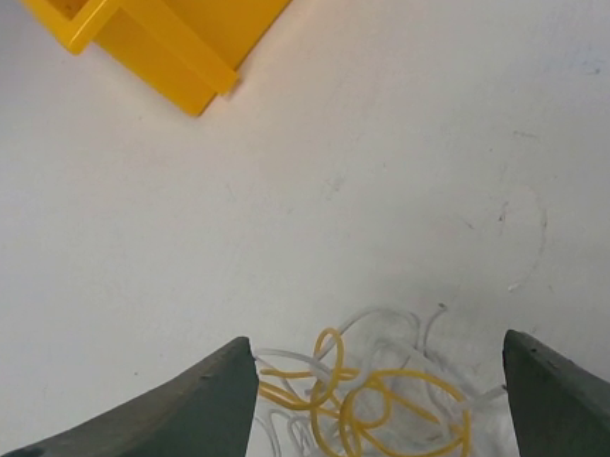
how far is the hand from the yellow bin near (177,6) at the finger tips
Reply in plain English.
Around 191 millimeters to the yellow bin near (177,6).
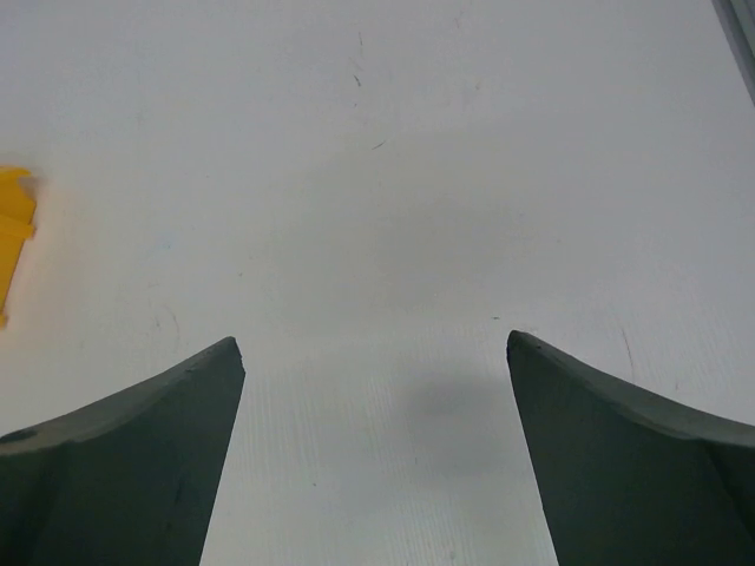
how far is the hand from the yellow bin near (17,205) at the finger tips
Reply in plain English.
Around 447 millimeters to the yellow bin near (17,205).
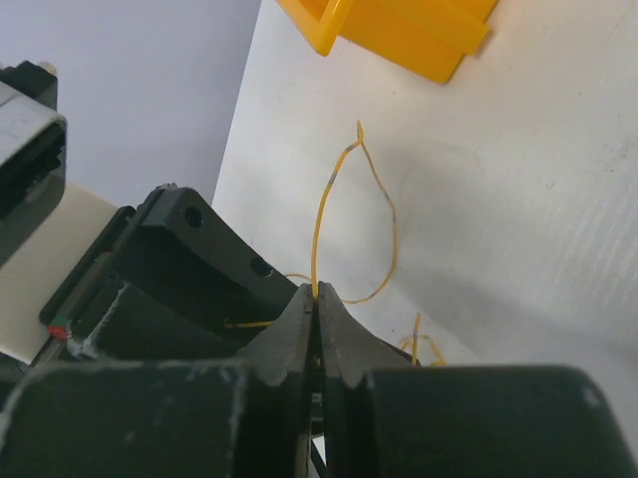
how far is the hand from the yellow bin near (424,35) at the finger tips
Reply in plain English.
Around 126 millimeters to the yellow bin near (424,35).
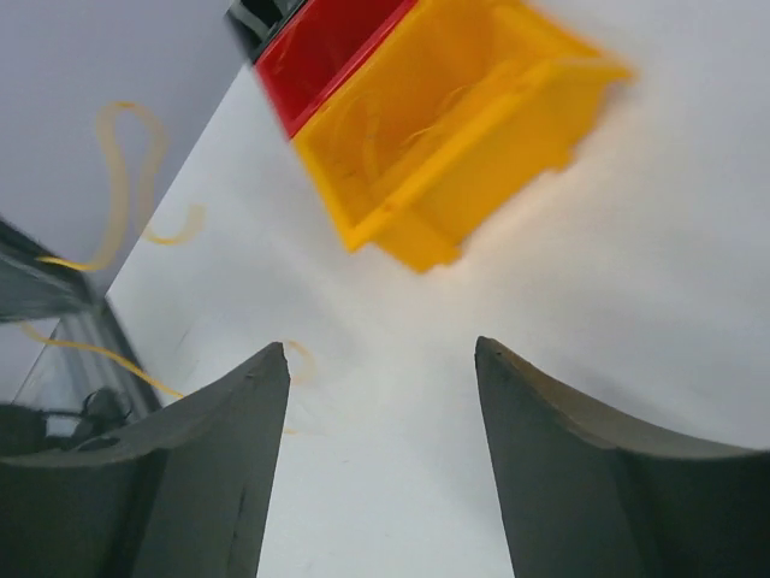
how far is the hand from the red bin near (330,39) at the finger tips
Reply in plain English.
Around 346 millimeters to the red bin near (330,39).
